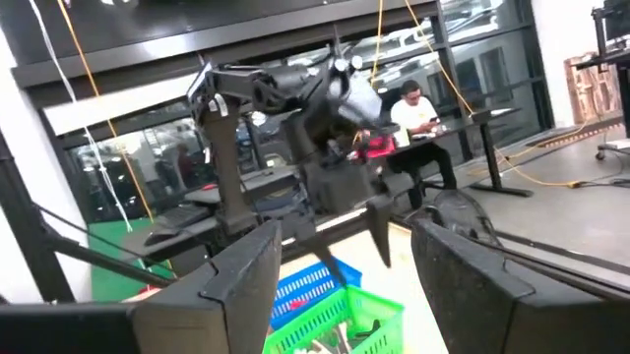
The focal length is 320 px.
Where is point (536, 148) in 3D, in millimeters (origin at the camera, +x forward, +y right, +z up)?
(4005, 2732, 366)

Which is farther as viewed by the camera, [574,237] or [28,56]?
[28,56]

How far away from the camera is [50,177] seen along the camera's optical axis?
2.877 meters

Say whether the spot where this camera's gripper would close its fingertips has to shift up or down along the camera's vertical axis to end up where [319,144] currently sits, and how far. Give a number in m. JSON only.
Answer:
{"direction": "up", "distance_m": 0.057}

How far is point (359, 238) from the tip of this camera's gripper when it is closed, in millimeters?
674

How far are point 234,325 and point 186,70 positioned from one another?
3.556 metres

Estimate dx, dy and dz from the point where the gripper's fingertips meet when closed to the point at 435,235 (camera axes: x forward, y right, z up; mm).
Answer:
(-18, 22, 2)

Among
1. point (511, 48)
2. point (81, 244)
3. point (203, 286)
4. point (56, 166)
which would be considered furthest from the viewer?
point (511, 48)

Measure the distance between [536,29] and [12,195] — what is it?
5.626m

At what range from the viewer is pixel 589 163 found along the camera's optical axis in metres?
3.177

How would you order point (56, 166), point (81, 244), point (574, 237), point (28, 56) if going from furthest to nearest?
point (56, 166) → point (28, 56) → point (574, 237) → point (81, 244)

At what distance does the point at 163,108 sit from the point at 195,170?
0.726 meters

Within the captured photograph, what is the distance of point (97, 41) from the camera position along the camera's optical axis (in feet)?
9.311

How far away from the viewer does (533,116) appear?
457.6cm

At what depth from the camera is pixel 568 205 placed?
2485mm

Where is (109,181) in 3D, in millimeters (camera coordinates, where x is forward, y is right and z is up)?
(3242, -2164, -37)

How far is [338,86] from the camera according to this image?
12.92 inches

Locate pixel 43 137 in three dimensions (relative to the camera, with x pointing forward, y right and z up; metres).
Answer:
(2.922, -2.566, 0.377)

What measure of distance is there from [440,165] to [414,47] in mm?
1675

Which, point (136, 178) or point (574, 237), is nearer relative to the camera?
point (574, 237)

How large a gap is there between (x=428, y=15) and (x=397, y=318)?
4382mm

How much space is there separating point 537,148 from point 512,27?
69.58 inches

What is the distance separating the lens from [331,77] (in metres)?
0.329

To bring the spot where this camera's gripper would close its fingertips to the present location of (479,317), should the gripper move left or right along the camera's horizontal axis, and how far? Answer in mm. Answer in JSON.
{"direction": "right", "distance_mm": 24}

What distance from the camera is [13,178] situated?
0.586m

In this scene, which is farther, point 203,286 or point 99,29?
point 99,29

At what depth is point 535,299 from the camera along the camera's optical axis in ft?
0.188
